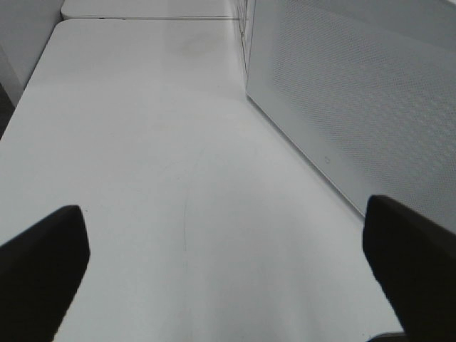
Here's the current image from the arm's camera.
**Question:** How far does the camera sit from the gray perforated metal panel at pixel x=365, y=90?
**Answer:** ~0.342 meters

